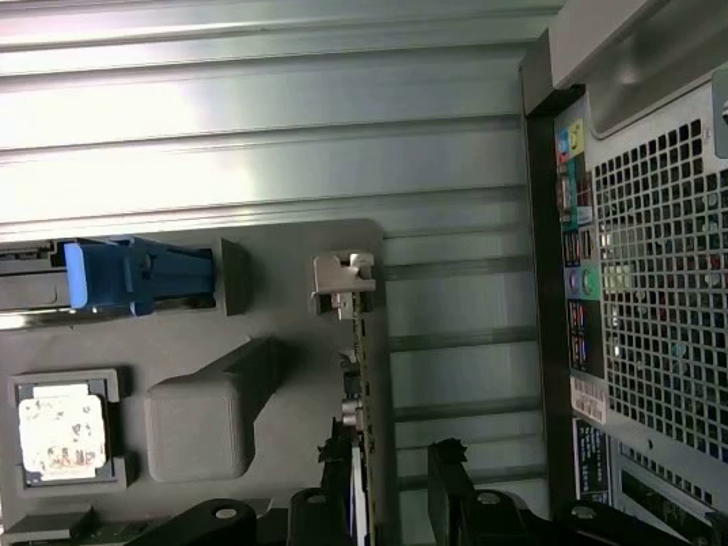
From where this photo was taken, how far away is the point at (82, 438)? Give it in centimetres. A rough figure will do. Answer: 27 centimetres
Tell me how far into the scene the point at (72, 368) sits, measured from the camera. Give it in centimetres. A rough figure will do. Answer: 28 centimetres
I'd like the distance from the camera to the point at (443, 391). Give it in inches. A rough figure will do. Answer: 12 inches
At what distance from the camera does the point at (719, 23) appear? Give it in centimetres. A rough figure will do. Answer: 16 centimetres
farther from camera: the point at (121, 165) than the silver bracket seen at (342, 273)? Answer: yep
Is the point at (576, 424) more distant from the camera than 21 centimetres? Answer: yep
